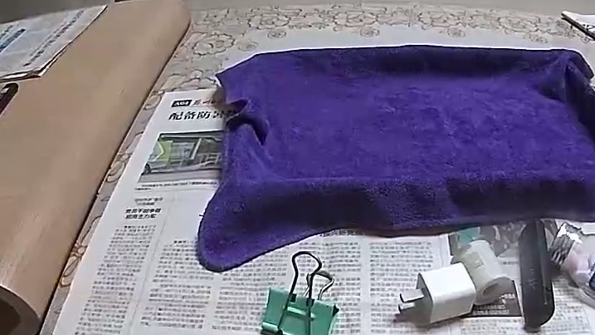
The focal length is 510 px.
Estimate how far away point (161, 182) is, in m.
0.409
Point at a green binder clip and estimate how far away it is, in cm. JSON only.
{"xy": [291, 315], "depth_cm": 31.1}
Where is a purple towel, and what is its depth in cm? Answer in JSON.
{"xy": [365, 139], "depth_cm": 43.7}
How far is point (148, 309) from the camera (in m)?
0.319
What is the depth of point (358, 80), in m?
0.496
